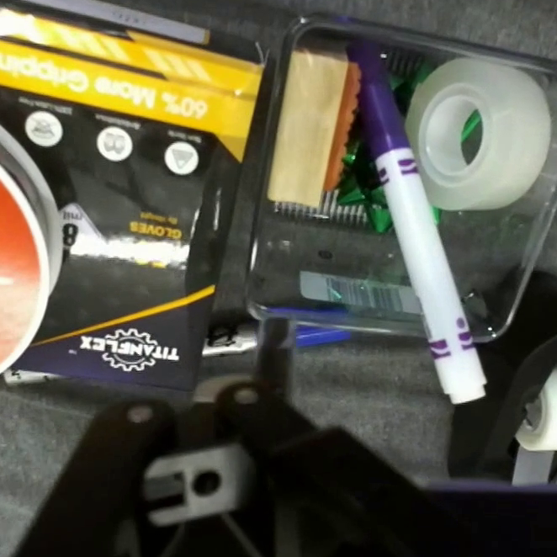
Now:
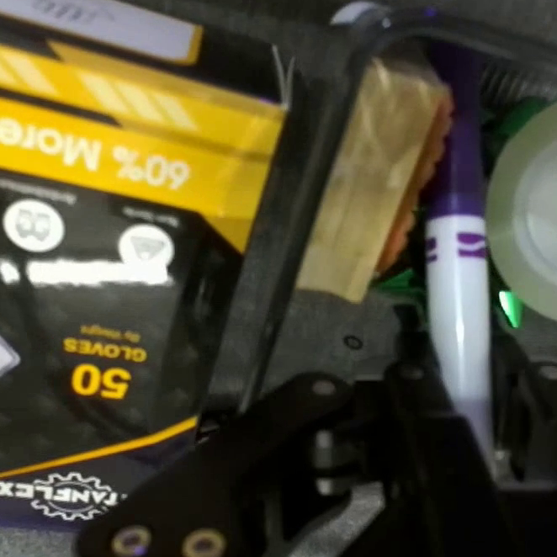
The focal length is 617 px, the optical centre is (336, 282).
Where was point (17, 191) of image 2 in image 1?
[106, 121]
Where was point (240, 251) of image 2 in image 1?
[239, 161]
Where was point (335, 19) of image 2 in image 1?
[291, 26]
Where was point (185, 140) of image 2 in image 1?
[204, 87]
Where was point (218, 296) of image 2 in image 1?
[226, 193]
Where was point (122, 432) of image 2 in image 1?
[165, 294]
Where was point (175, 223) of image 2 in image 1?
[199, 140]
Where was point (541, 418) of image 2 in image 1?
on the gripper
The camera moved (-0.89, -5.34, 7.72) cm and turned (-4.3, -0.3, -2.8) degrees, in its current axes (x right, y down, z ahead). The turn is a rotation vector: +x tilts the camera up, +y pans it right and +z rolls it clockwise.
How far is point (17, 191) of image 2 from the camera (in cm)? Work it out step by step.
In image 1: (106, 121)
Lens distortion: small
Without the rotation = (106, 121) rotated by (4.3, 0.3, 2.8) degrees = (114, 60)
Disparity in y = 60 − 191 = -131 px
Pixels from centre = 60 − 282 = -222 px
Depth = (focal length × move down − pixels from centre × move ahead) ÷ disparity = (617 × (-5.34) − (-222) × 7.72) ÷ (-131) = (-3294.78 − (-1713.84)) ÷ (-131) = -1580.94 ÷ (-131) = 12.1 cm
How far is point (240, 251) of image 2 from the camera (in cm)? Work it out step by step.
In image 1: (239, 161)
Lens distortion: small
Without the rotation = (239, 161) rotated by (4.3, 0.3, 2.8) degrees = (248, 108)
Disparity in y = 108 − 251 = -143 px
Pixels from centre = 108 − 282 = -174 px
Depth = (focal length × move down − pixels from centre × move ahead) ÷ disparity = (617 × (-5.34) − (-174) × 7.72) ÷ (-143) = (-3294.78 − (-1343.28)) ÷ (-143) = -1951.5 ÷ (-143) = 13.6 cm
